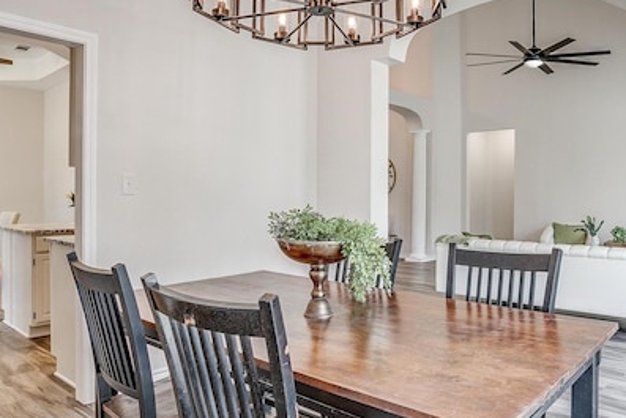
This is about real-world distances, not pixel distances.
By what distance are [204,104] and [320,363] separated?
2610 millimetres

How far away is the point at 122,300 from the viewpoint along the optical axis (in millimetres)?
1572

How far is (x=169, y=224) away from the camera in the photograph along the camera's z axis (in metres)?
3.45

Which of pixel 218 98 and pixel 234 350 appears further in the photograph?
pixel 218 98

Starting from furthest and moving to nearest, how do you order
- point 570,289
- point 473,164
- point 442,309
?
point 473,164, point 570,289, point 442,309

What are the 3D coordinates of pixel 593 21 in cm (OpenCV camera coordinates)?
(427, -285, 743)

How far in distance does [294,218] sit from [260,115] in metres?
2.20

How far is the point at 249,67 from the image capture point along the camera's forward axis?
12.8 ft

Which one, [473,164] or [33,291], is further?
[473,164]

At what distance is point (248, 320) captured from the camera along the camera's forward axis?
108 centimetres

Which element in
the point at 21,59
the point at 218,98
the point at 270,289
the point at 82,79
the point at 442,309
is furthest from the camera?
the point at 21,59

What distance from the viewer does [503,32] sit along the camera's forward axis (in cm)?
845

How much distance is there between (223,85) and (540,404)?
3.12 meters

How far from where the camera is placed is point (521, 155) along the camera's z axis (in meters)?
8.39

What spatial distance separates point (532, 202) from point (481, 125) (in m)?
1.64

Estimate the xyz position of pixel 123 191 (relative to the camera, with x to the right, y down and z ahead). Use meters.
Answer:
(-1.16, -0.11, 3.19)

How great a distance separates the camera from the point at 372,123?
13.1 ft

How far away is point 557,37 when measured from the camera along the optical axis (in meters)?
7.83

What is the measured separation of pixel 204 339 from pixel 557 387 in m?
0.87

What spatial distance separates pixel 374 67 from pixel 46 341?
137 inches

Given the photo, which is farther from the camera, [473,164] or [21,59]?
[473,164]

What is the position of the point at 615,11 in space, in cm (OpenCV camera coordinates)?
(449, -292, 723)

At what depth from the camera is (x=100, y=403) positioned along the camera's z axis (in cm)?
196
